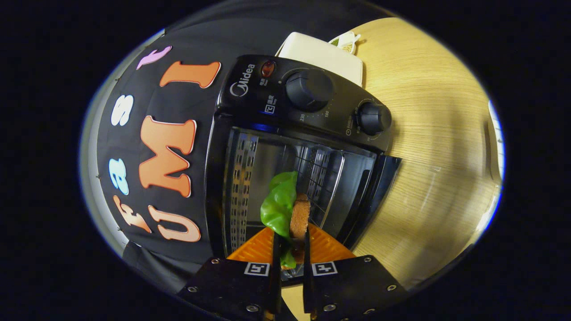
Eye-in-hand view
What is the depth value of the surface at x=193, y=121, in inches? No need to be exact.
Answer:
Depth: 18 inches.
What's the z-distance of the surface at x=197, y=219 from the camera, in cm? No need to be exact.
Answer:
57 centimeters or so.
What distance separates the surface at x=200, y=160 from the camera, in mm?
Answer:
Looks like 503 millimeters.
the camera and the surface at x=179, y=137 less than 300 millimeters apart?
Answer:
no
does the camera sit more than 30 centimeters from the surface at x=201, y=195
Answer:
yes
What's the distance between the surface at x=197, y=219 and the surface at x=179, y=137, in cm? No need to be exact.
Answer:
Estimated: 45 centimeters.
